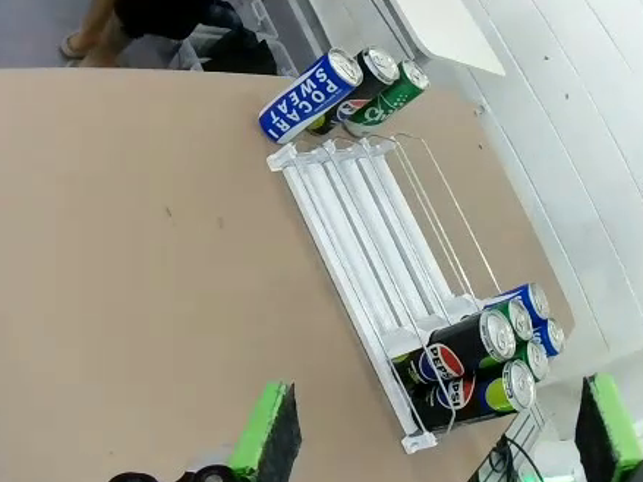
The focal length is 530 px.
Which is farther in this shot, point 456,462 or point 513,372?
point 456,462

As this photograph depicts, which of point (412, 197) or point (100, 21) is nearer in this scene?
point (412, 197)

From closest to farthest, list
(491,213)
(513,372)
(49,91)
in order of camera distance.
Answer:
(49,91) → (513,372) → (491,213)

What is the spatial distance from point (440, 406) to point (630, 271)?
1.648 metres

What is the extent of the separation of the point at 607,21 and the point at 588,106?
0.344 m

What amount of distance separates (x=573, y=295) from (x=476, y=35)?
43.68 inches

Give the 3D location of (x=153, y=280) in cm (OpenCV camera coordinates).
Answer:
(-14.7, 3.5, 44.6)

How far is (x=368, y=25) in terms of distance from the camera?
248.8 centimetres

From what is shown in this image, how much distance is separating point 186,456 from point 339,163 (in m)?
0.421

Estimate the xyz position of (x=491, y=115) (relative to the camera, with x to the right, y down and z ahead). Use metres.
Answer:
(0.699, -0.521, 2.074)

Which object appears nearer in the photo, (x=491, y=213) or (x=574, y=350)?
(x=491, y=213)

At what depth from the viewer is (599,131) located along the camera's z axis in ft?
5.868

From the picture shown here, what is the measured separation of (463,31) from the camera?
1.463 meters

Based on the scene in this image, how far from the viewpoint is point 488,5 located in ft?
6.478

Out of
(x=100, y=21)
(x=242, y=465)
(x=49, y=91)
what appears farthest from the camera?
(x=100, y=21)

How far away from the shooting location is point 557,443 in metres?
0.998

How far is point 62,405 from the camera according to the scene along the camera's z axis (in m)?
0.348

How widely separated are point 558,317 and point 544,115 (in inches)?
46.25

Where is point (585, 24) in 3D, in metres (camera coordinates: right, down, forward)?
(0.999, -0.828, 1.734)

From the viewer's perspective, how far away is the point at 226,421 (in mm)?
437

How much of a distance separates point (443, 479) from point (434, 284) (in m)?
0.272

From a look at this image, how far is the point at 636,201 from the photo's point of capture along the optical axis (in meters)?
1.747

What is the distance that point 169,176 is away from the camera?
0.501m
